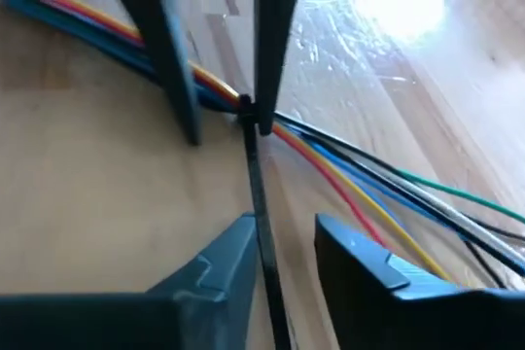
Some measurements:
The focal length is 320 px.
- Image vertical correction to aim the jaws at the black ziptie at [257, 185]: Up.
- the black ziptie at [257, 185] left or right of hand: Left.
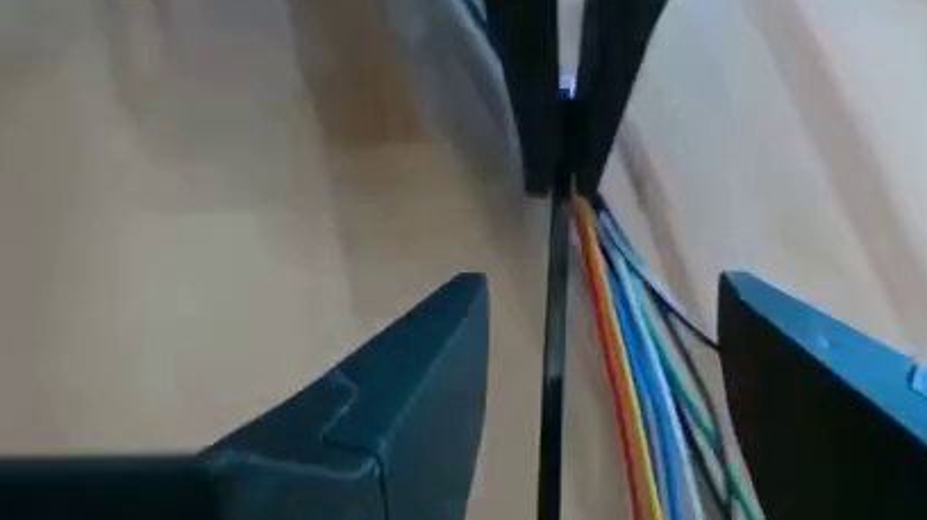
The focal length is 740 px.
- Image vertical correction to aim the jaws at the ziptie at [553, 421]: Down.
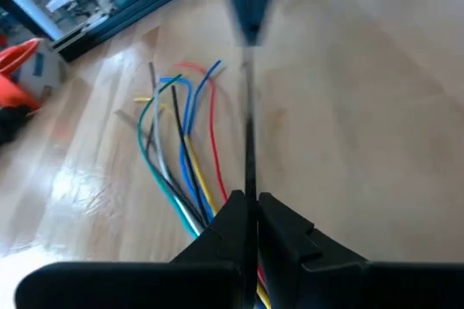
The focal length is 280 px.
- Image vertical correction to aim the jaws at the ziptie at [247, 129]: Up.
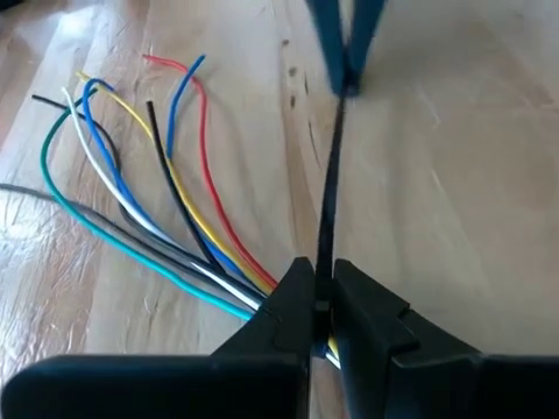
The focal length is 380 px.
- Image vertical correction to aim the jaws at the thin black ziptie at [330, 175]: Up.
